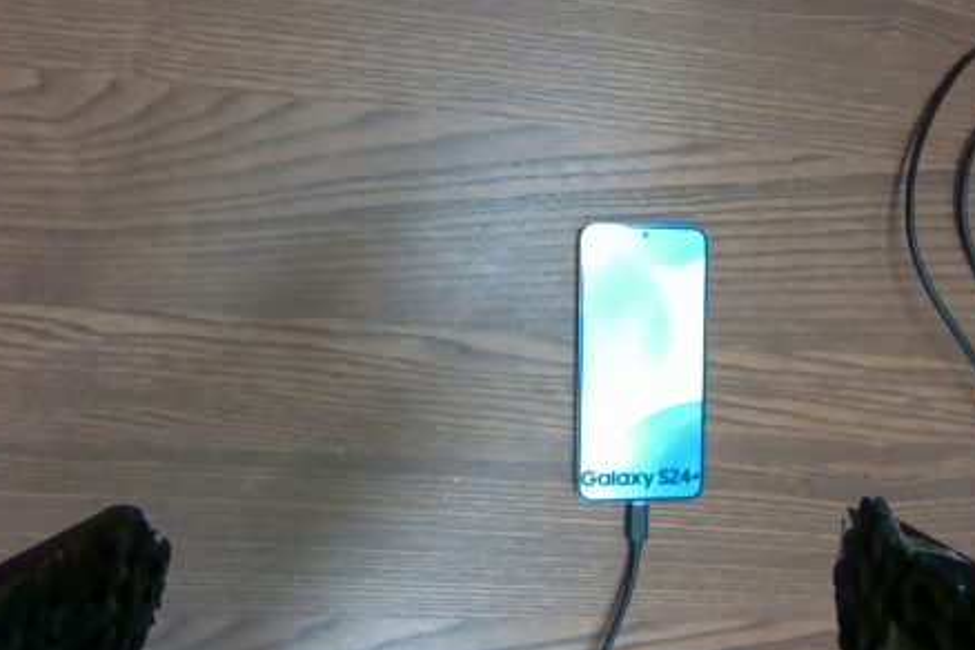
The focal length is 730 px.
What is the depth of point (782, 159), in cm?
43.5
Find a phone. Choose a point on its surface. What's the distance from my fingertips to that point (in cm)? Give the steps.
Where the fingertips would meet: at (502, 549), depth ≈ 9.5 cm
Phone: at (644, 261), depth ≈ 41.5 cm
Ahead = object depth - fingertip depth = 41.5 - 9.5 = 32.0 cm
Right of the fingertips ≈ 7.8 cm
Down from the fingertips ≈ -5.2 cm
Distance = sqrt(ahead^2 + right^2 + down^2) = sqrt(32.0^2 + 7.8^2 + (-5.2)^2) = 33.3 cm
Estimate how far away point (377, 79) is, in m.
0.401
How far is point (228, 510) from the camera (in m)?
0.391
